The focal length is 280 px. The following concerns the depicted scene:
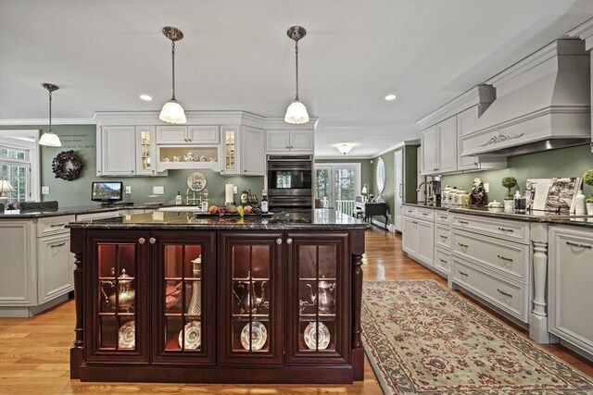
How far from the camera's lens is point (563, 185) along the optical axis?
2541 mm

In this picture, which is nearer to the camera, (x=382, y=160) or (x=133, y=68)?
(x=133, y=68)

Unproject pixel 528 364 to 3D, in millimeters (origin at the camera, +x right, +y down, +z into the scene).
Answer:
(1536, 1104, 1846)

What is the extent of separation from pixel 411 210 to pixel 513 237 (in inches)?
85.7

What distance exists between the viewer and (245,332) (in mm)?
1731

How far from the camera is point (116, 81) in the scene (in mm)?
3291

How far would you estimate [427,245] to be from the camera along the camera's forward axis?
395 centimetres

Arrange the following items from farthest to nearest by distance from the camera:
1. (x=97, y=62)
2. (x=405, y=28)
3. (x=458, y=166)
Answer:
(x=458, y=166)
(x=97, y=62)
(x=405, y=28)

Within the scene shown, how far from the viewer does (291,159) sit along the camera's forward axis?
4.92 metres

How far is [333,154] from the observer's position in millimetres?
9180

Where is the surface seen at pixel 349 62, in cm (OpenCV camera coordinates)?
(53, -135, 279)

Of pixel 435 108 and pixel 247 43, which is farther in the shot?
pixel 435 108

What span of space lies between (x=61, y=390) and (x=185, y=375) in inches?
27.5

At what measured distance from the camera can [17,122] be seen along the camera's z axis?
4824 millimetres

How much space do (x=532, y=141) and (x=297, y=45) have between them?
2.27 m

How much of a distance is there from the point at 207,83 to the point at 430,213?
3383mm

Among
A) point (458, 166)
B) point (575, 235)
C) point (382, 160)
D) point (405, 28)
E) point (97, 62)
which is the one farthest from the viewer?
point (382, 160)

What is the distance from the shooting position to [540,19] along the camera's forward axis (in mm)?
2111

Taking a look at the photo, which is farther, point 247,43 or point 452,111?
point 452,111

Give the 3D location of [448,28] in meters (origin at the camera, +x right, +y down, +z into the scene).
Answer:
(1.21, -1.35, 2.22)

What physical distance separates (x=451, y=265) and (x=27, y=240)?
4364 millimetres

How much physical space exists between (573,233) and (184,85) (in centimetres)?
394

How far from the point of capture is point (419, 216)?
4199 mm
